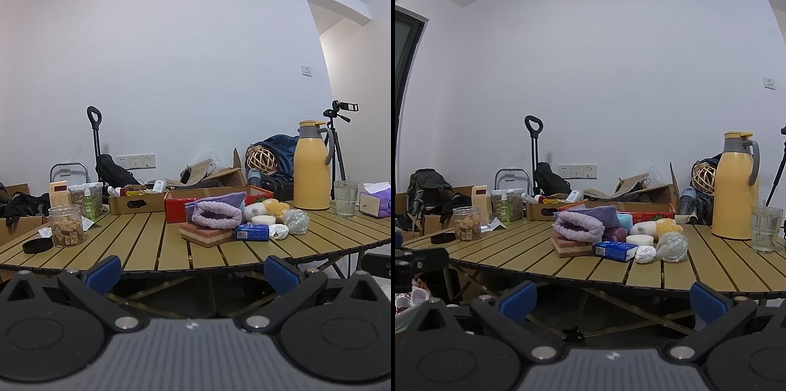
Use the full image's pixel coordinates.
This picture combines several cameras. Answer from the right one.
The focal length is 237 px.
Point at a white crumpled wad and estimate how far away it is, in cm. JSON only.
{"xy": [645, 254], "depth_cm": 43.5}
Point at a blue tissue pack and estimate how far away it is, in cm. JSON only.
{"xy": [615, 251], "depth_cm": 45.0}
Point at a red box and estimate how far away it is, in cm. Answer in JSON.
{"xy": [645, 217], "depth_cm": 62.2}
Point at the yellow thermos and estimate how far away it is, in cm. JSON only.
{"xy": [735, 189], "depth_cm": 58.3}
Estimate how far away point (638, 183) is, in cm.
114.3
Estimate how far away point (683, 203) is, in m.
0.976
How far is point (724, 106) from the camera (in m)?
1.209
